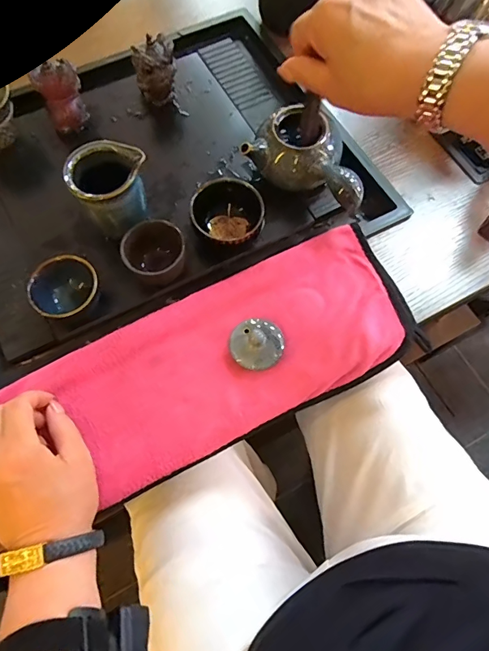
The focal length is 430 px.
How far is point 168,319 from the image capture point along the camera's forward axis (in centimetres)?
41.1

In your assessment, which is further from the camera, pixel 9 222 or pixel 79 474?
pixel 9 222

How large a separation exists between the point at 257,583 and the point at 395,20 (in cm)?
45.5

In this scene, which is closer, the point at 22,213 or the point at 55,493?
the point at 55,493

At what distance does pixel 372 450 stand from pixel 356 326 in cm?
14.6

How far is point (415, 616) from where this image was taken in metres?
0.26

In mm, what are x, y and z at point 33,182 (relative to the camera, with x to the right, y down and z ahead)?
(-249, -169, 506)

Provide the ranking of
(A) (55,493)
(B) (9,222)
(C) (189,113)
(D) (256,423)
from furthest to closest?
(C) (189,113) > (B) (9,222) > (D) (256,423) > (A) (55,493)

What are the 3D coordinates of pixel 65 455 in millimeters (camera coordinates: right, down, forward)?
(-141, 103, 339)

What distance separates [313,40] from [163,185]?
0.25 m

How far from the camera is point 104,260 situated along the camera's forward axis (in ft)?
1.48

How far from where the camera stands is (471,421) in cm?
92.6

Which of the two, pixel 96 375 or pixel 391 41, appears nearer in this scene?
pixel 391 41

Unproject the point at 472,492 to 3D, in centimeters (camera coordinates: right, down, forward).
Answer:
(23.7, 17.3, 44.5)

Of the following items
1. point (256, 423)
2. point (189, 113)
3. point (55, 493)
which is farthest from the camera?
point (189, 113)

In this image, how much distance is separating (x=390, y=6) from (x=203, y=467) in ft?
1.34

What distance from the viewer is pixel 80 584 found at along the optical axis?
30.1cm

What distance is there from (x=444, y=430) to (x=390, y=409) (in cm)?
7.2

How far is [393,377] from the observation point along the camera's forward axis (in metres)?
0.51

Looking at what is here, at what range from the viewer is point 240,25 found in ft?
1.91

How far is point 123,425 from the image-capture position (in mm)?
378

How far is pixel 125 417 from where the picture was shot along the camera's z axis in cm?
38.0

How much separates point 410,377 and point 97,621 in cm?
40.8
